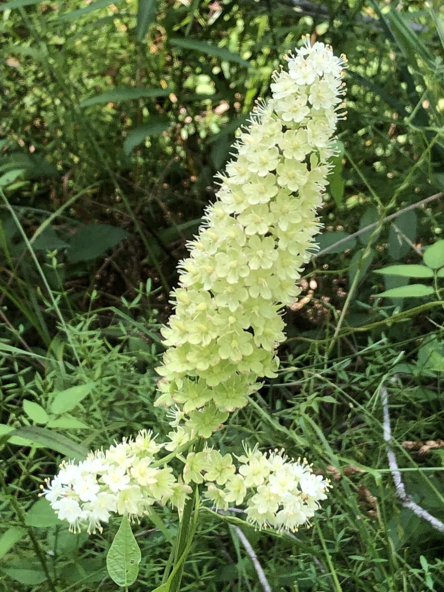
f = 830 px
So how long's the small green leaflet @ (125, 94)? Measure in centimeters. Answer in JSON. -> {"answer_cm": 5}
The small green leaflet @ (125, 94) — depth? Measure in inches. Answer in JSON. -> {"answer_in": 19}
